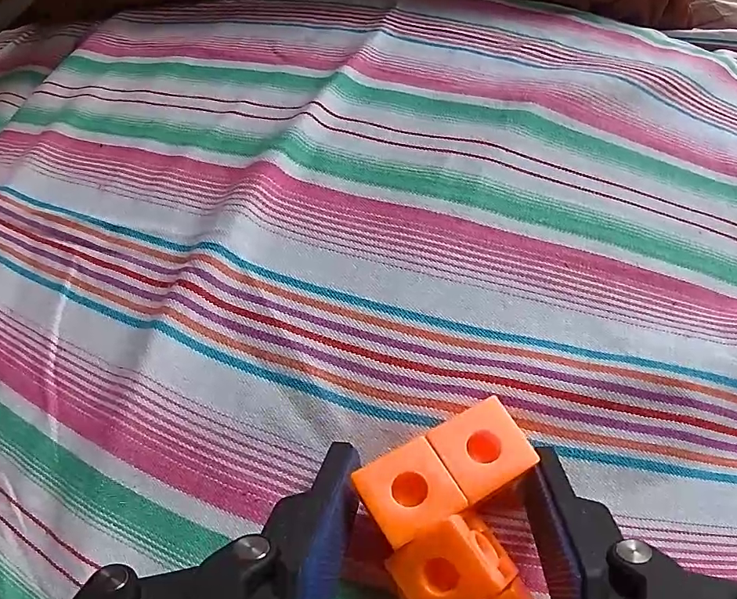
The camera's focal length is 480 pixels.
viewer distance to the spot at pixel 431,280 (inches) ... 5.7
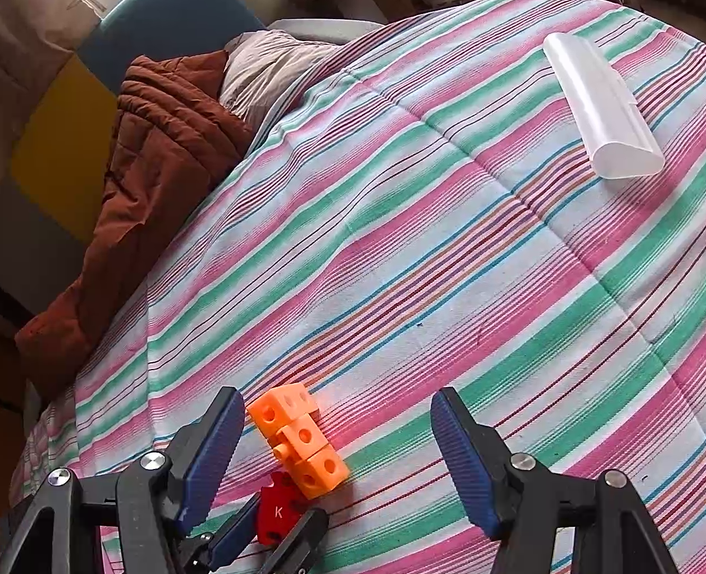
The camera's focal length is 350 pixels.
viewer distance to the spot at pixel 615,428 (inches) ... 4.3
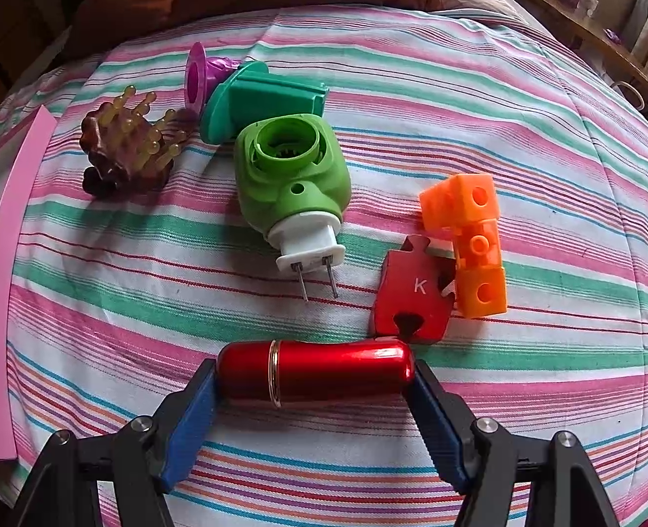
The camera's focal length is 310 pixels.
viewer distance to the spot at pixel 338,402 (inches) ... 3.9
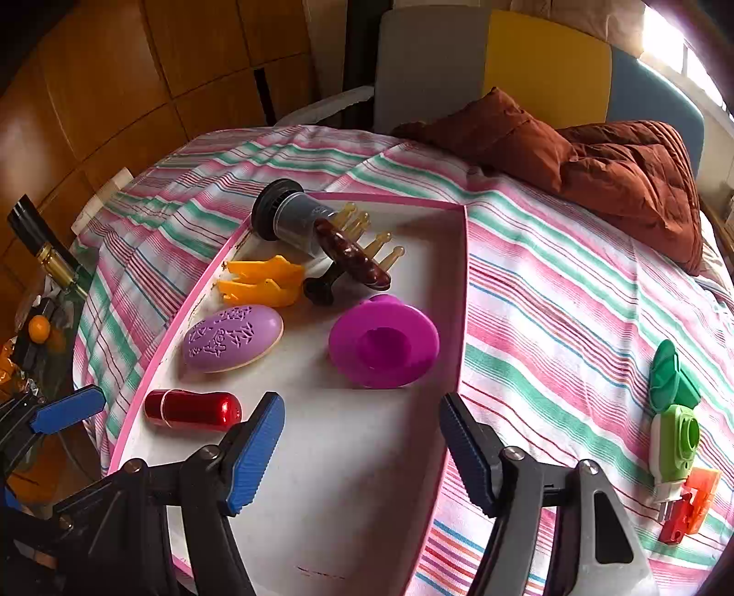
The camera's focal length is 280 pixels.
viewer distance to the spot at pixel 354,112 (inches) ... 32.7
